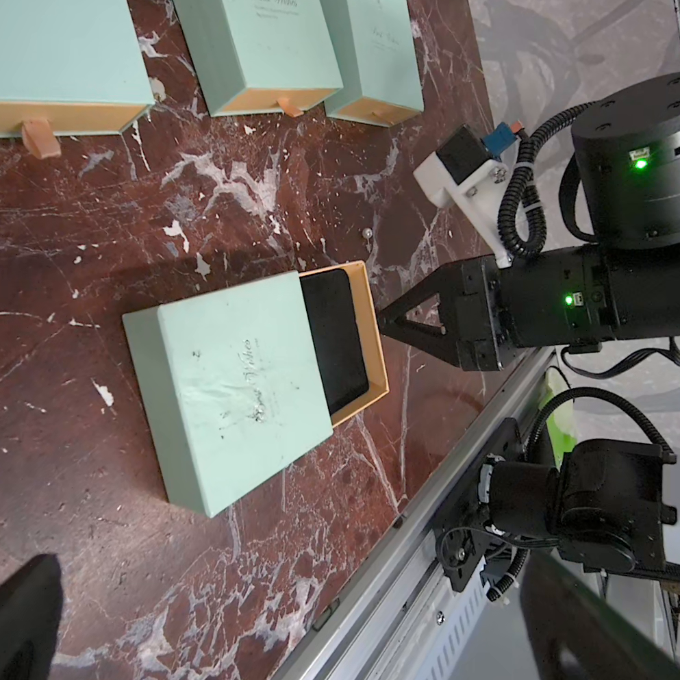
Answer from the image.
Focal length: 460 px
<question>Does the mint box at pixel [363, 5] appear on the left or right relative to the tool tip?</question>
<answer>right</answer>
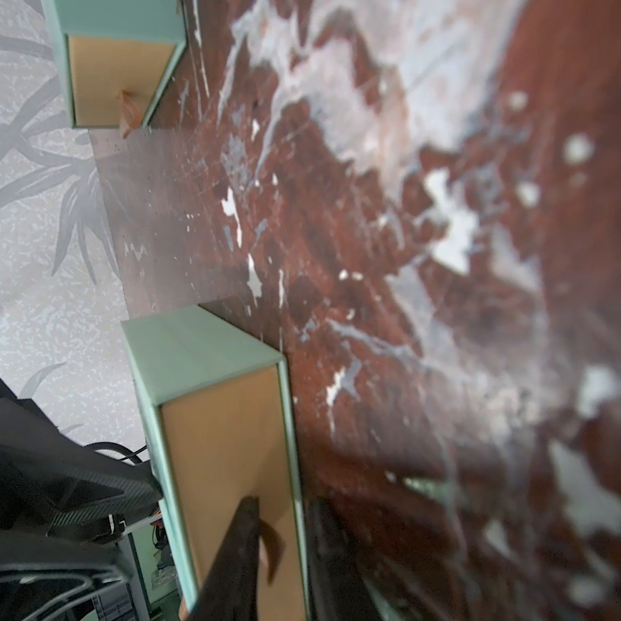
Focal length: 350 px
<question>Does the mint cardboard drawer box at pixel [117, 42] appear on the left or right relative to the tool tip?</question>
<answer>left</answer>
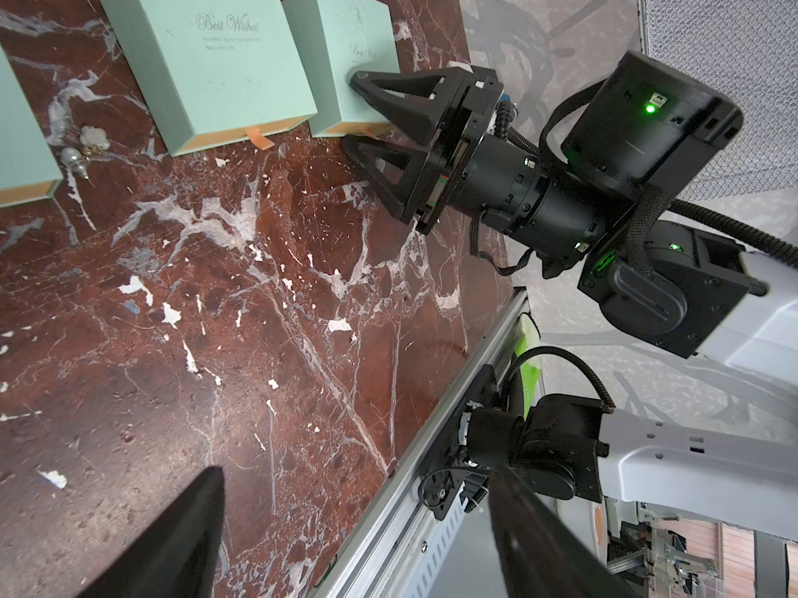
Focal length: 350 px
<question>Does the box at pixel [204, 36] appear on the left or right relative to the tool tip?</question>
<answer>left</answer>
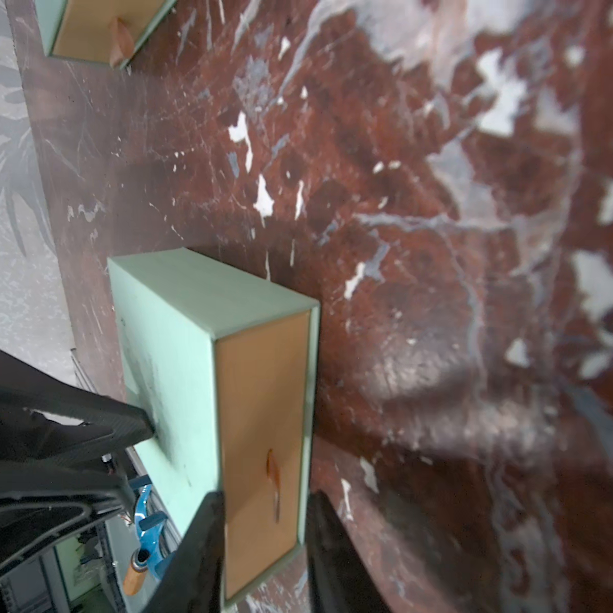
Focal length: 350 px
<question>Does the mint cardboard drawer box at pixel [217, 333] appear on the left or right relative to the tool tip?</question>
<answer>left</answer>
